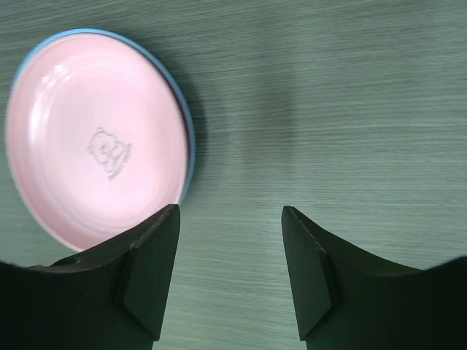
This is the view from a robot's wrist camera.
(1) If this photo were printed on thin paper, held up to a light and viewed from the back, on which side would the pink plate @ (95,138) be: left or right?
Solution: right
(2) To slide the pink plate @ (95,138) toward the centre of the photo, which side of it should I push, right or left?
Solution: left
